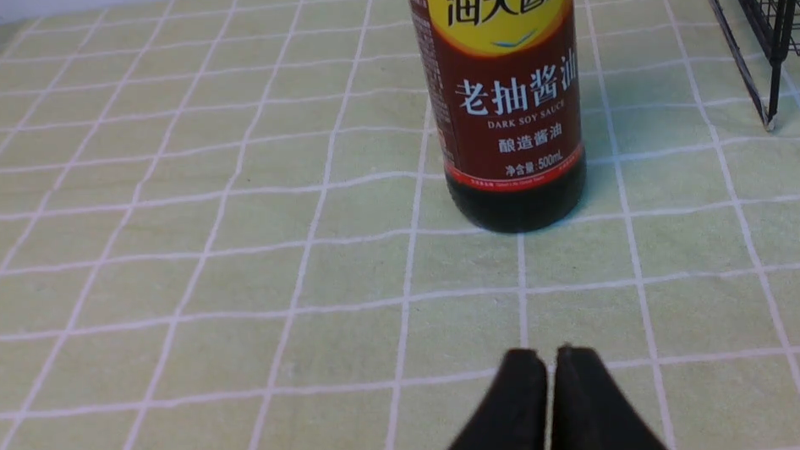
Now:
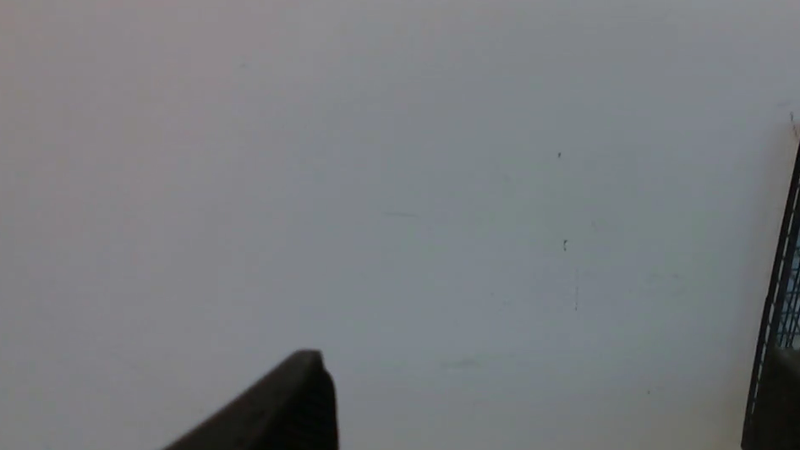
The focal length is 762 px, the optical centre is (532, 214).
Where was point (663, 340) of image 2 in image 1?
out of view
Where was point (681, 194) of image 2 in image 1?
out of view
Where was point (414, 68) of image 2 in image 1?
out of view
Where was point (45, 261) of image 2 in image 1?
out of view
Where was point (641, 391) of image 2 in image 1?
out of view
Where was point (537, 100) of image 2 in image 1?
out of view
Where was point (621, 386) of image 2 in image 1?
out of view
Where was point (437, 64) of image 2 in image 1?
out of view
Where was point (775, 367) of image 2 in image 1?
on the gripper
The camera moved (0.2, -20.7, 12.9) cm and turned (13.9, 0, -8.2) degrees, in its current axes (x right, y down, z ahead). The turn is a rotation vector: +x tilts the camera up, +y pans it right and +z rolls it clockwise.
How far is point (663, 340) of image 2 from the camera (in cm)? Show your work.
Match in image 1: out of view, so can't triangulate
Depth by eye ~ 40.4 cm
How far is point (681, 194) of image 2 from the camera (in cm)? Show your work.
Match in image 1: out of view, so can't triangulate
Depth by eye ~ 36.0 cm
